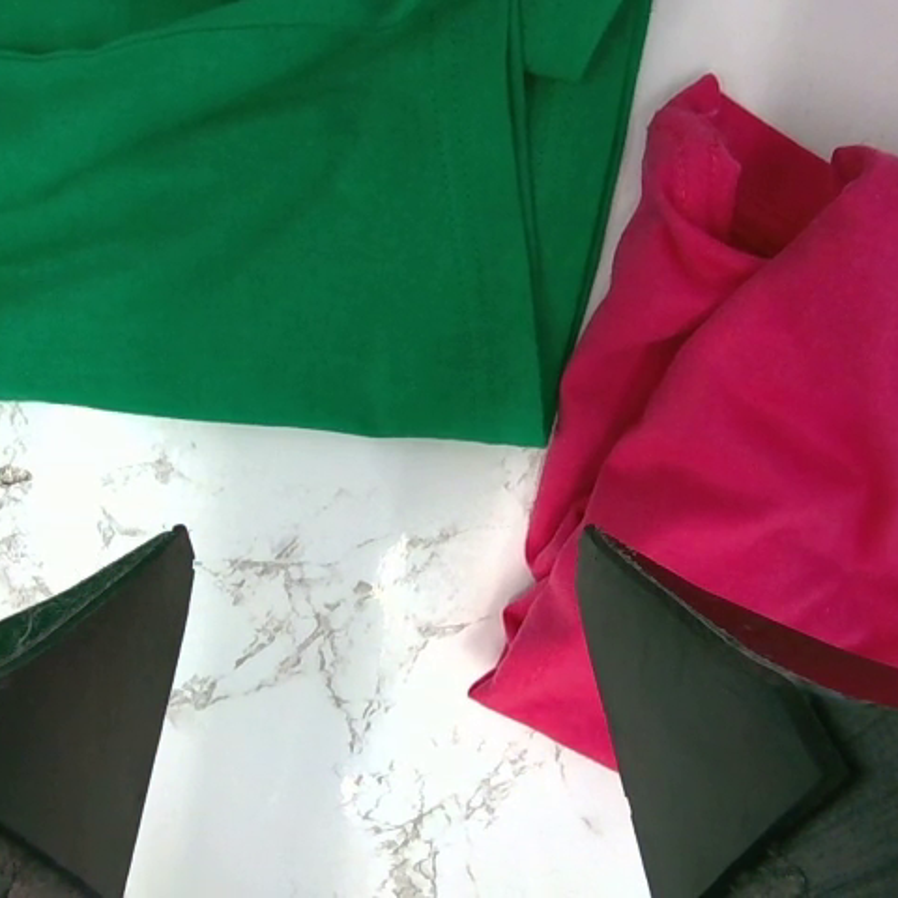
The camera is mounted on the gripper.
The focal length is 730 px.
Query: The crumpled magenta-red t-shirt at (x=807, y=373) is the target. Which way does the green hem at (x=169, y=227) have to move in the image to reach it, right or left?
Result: Right.
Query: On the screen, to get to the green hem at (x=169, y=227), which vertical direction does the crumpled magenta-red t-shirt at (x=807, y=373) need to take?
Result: Up.
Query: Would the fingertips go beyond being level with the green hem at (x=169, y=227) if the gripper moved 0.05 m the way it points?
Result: No.
